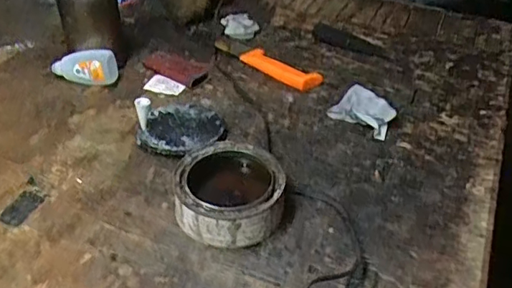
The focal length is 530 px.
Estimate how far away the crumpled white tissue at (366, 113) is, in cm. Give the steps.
Edge pixels: (328, 109), (385, 137)
Real size ~ 7.8 cm
Size in pixels = sqrt((385 - 328)**2 + (137 - 109)**2) = 64 px
Distance from the camera = focal length * real size / size in pixels = 530 * 7.8 / 64 = 64.6 cm
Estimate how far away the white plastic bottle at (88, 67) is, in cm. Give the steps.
Edge pixels: (50, 68), (118, 68)
Real size ~ 8.7 cm
Size in pixels = 118 - 50 = 68 px
Distance from the camera = focal length * real size / size in pixels = 530 * 8.7 / 68 = 67.8 cm
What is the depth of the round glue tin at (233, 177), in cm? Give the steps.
Edge pixels: (173, 195), (285, 195)
Real size ~ 10.8 cm
Size in pixels = 285 - 173 = 112 px
Distance from the camera = focal length * real size / size in pixels = 530 * 10.8 / 112 = 51.1 cm
